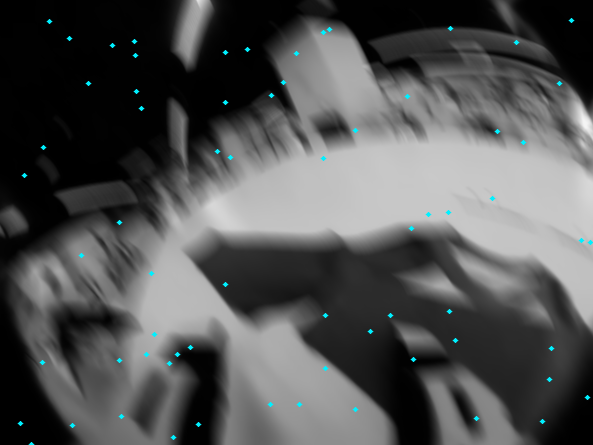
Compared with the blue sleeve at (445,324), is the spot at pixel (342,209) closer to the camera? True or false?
false
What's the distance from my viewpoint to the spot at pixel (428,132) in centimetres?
approximately 148.9 cm
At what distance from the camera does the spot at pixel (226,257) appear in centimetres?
approximately 32.3 cm
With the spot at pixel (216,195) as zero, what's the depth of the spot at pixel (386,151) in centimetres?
approximately -43.3 cm
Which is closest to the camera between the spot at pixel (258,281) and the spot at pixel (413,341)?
the spot at pixel (413,341)
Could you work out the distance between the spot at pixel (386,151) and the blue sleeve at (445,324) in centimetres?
approximately 56.1 cm
